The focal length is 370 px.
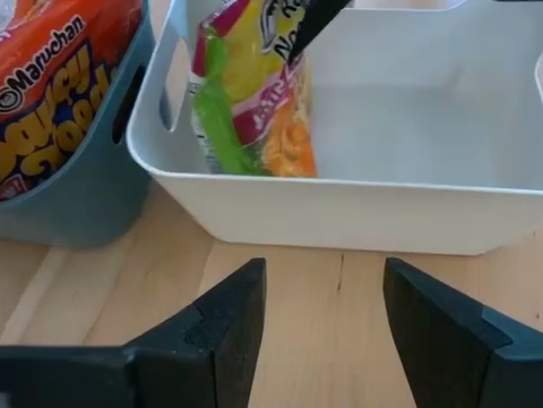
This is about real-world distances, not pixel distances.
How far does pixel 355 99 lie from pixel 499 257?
5.42 inches

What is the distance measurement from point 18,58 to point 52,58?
0.012 m

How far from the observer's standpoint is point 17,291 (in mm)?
210

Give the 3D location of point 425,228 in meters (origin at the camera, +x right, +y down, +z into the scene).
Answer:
(0.069, 0.011, 0.160)

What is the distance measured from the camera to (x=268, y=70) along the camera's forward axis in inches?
6.39

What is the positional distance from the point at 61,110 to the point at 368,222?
14.3cm

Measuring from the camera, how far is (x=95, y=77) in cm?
17.7

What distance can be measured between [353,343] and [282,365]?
37mm

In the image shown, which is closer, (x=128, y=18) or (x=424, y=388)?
(x=424, y=388)

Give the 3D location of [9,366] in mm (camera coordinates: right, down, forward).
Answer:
(-26, 16, 37)

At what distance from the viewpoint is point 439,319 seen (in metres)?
0.072

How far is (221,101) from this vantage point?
0.160 meters

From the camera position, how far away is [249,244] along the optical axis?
0.213 metres

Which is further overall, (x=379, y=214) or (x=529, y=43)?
(x=529, y=43)

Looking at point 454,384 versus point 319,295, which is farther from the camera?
point 319,295

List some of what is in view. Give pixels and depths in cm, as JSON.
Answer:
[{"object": "blue-grey bin", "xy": [60, 210], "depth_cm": 16.3}]

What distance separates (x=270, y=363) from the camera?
0.182 m

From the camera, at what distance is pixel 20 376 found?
37mm
